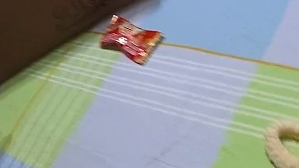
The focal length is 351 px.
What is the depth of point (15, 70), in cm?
40.0
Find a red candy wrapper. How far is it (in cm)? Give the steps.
Position in the image: (132, 39)
Edges: (124, 55), (137, 27)
Size in the image = sqrt((137 - 124)**2 + (55 - 27)**2) = 31 px
True size ~ 3.3 cm
Depth = focal length * true size / size in the image = 351 * 3.3 / 31 = 37.4 cm
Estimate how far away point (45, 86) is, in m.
0.378
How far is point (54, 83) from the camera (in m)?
0.376
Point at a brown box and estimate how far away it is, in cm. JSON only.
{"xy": [33, 8], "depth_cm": 35.0}
